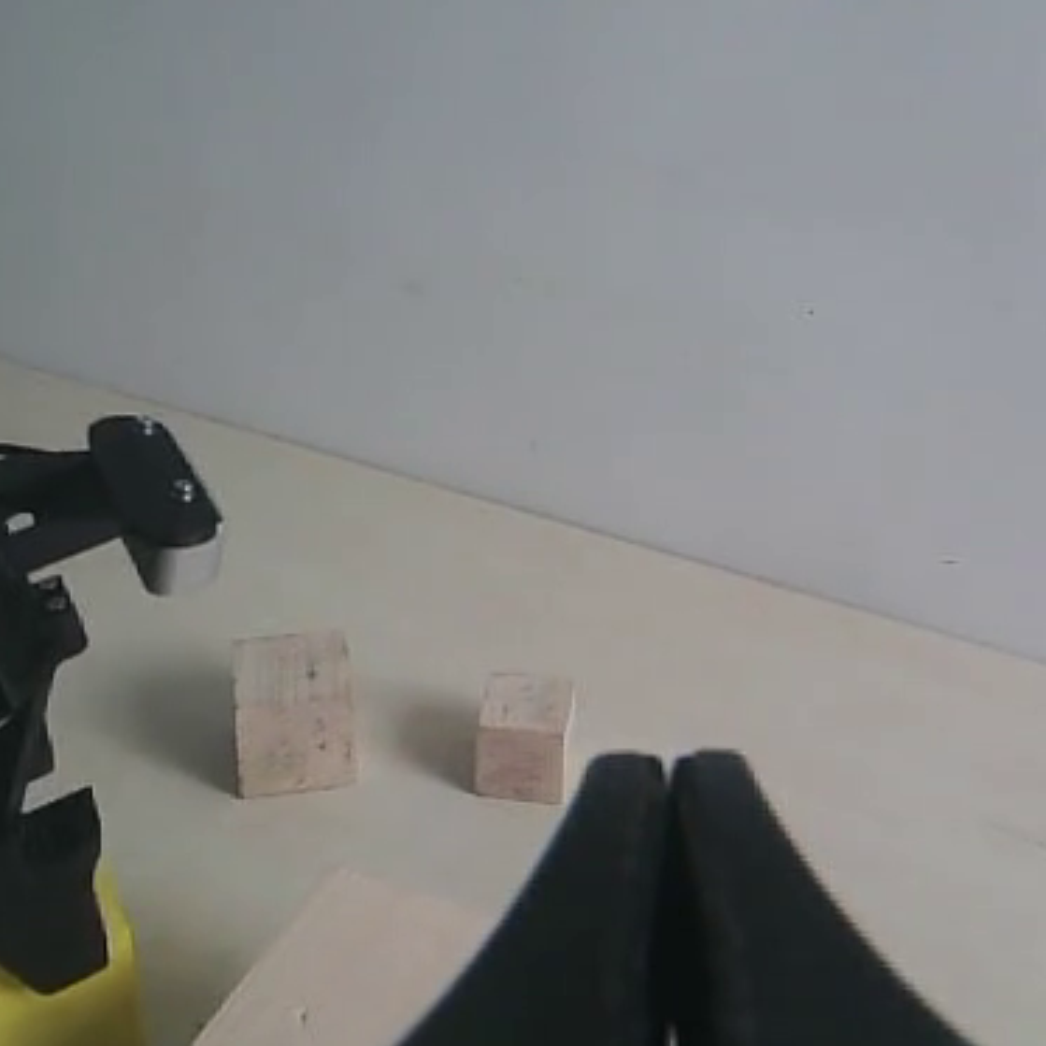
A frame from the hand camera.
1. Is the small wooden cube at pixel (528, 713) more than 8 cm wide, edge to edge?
no
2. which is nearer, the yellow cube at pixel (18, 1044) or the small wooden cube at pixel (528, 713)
The nearer one is the yellow cube.
